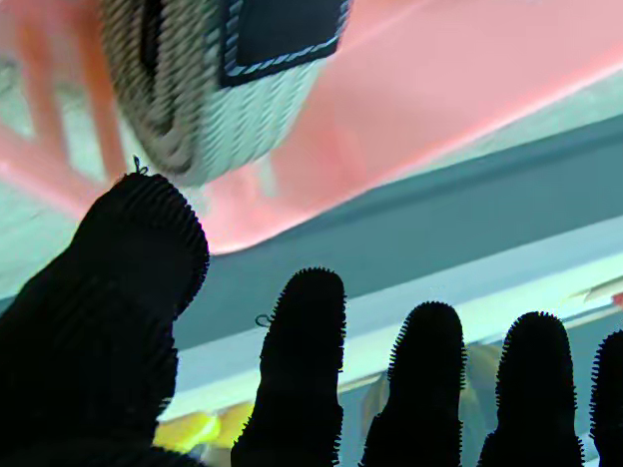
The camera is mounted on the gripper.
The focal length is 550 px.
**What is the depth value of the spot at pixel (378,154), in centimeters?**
20.6 centimeters.

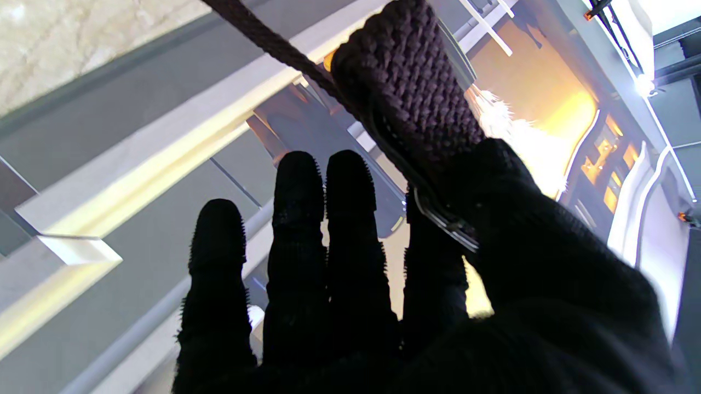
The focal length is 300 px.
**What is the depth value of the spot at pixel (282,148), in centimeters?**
40.0 centimeters.

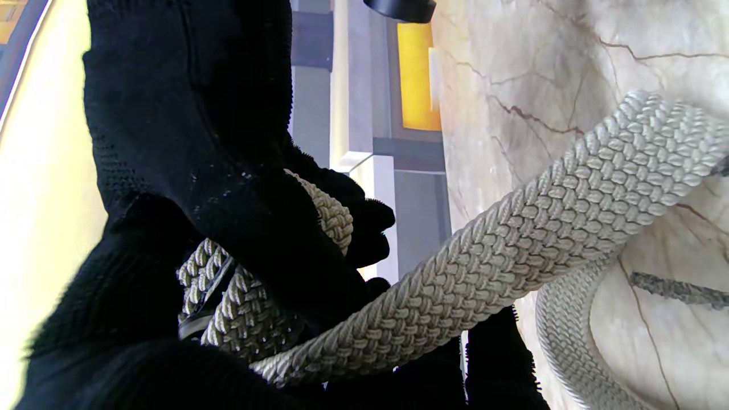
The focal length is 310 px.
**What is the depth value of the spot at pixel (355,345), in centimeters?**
7.3 centimeters.

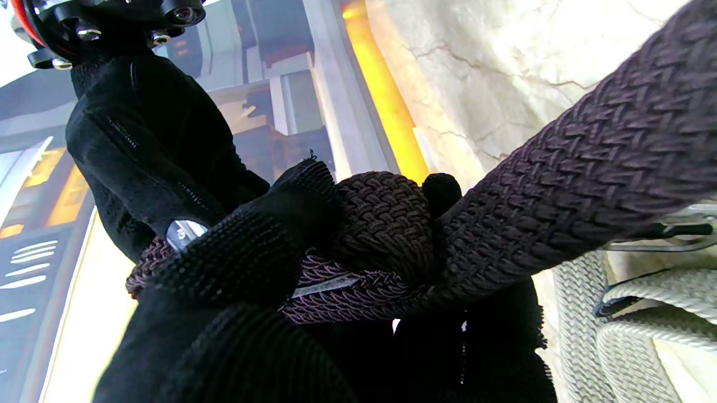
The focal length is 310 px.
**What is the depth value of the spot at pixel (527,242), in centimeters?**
7.4 centimeters.

